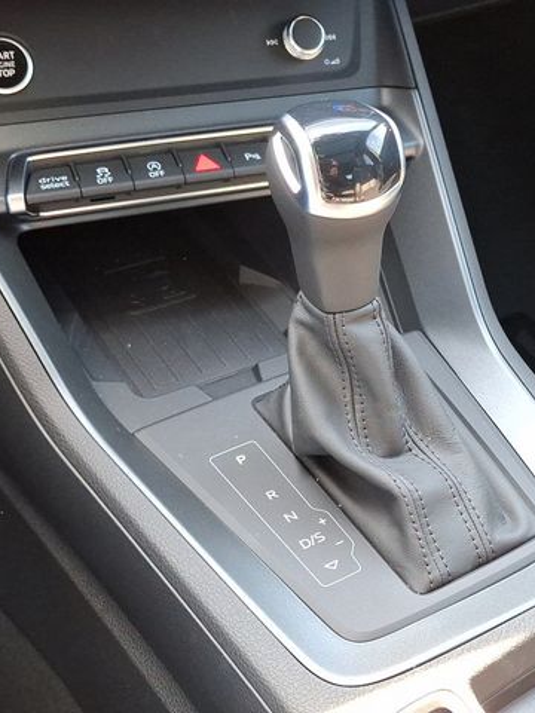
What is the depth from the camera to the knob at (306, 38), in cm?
51.3
